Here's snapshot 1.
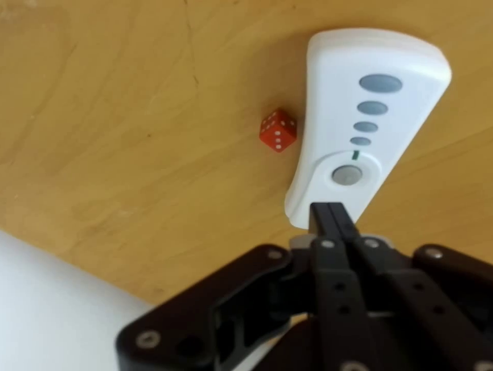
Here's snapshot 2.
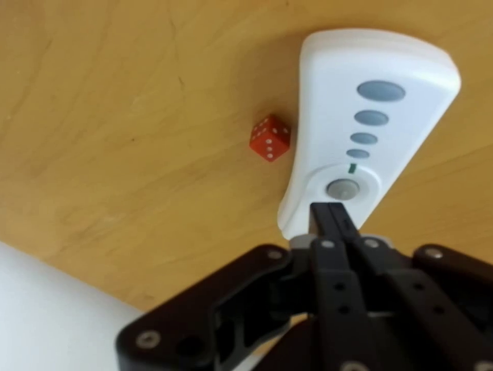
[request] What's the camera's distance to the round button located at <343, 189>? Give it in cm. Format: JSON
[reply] {"value_cm": 17.5}
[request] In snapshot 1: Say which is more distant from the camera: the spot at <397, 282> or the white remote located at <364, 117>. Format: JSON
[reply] {"value": "white remote located at <364, 117>"}
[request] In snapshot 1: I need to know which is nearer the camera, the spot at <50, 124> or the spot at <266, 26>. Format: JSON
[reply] {"value": "spot at <266, 26>"}
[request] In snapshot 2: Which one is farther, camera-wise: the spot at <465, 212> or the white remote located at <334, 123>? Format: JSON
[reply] {"value": "spot at <465, 212>"}
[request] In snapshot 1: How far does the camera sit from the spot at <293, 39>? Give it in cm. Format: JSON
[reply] {"value_cm": 17.6}
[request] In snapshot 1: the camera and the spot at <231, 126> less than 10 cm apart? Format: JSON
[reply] {"value": false}
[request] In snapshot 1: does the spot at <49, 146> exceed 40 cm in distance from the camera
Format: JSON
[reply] {"value": false}
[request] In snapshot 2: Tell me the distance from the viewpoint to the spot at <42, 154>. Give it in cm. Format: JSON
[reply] {"value_cm": 23.6}
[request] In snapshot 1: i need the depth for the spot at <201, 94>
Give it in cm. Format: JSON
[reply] {"value_cm": 20.5}
